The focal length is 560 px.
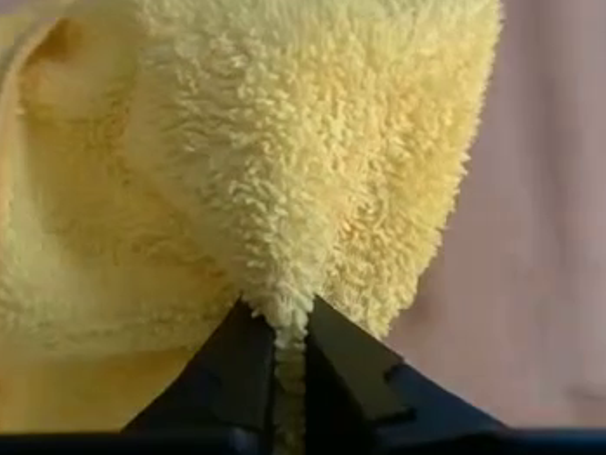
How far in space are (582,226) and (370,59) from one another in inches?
8.12

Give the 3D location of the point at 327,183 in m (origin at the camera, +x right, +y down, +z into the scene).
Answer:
(0.004, -0.008, 0.102)

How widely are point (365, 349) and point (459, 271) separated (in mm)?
189

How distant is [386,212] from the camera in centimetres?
11.1

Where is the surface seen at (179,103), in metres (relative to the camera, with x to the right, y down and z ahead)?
(-0.023, -0.023, 0.102)

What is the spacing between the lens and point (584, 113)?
0.275 m

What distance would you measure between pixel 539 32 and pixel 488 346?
0.145 metres

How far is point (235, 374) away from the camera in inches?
2.77

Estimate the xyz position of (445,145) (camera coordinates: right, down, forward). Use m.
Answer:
(0.027, -0.016, 0.114)

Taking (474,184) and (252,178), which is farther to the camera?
(474,184)

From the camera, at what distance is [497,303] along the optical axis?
0.867 ft

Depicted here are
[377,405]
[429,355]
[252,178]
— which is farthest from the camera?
[429,355]

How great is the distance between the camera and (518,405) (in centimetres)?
26.6

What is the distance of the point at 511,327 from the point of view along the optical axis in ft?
0.872

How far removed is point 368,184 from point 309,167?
0.048ft

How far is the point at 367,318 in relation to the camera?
0.355 ft

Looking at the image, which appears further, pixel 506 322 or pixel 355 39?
pixel 506 322

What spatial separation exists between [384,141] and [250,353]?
5.2 cm

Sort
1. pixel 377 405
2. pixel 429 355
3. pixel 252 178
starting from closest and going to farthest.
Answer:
1. pixel 377 405
2. pixel 252 178
3. pixel 429 355

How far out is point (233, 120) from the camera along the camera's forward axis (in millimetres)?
98

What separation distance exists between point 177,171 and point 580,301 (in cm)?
23.1

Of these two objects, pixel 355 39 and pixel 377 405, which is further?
pixel 355 39

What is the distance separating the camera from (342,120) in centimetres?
10.4
